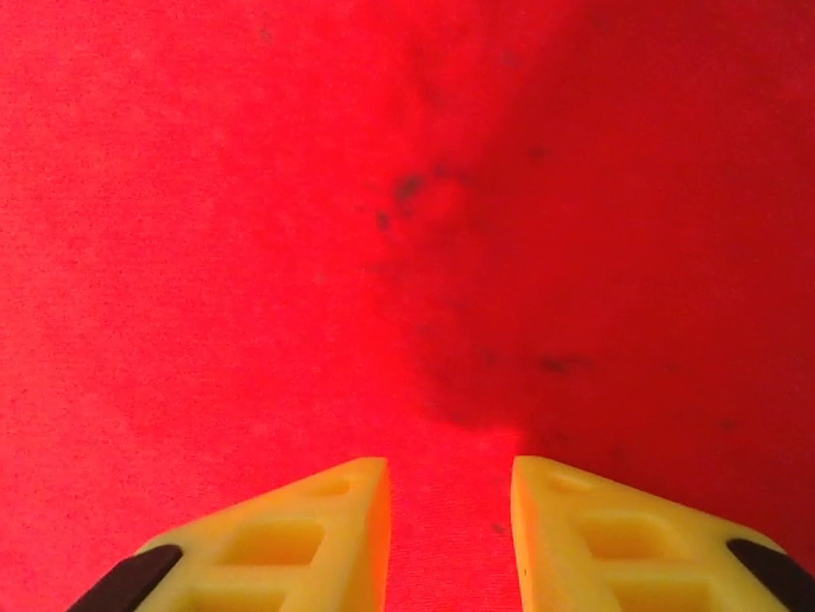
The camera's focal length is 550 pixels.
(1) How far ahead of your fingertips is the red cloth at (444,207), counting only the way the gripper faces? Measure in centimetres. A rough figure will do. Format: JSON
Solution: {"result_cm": 2}
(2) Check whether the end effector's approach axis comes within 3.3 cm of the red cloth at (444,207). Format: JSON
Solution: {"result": false}
